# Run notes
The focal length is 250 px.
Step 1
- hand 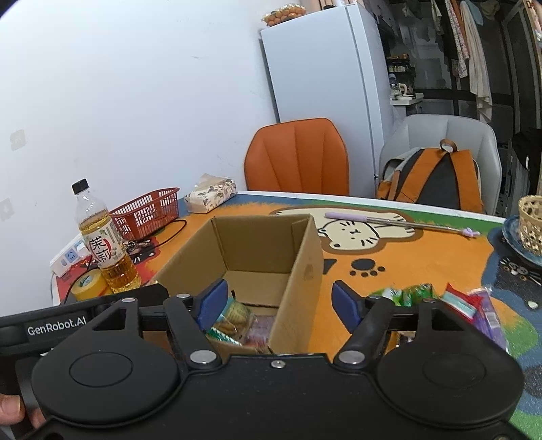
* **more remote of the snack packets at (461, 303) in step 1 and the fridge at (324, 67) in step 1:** The fridge.
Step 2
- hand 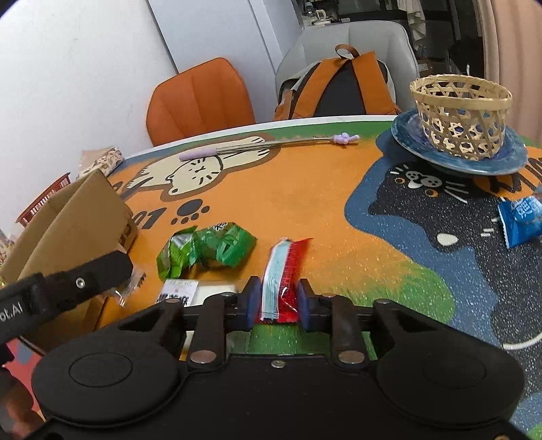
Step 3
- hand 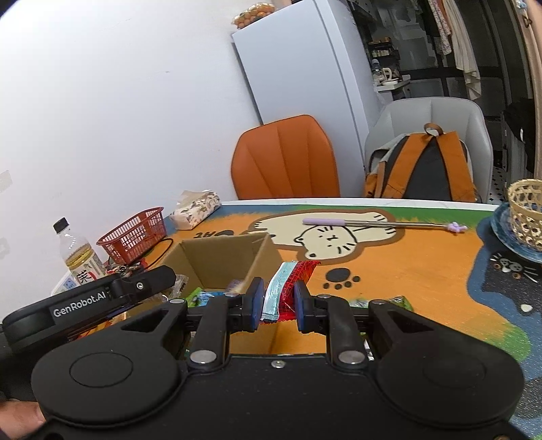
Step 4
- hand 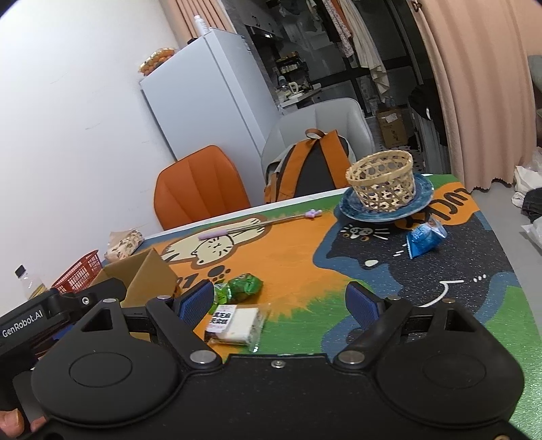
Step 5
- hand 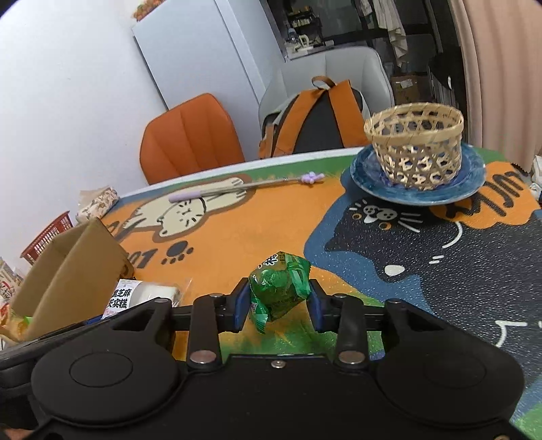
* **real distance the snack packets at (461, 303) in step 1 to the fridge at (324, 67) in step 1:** 112.5cm.
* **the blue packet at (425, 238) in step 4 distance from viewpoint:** 28.2cm.
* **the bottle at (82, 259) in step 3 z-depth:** 34.8cm.
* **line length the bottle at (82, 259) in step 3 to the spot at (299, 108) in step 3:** 107.0cm.
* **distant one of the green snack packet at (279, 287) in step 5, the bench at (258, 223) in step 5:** The bench.
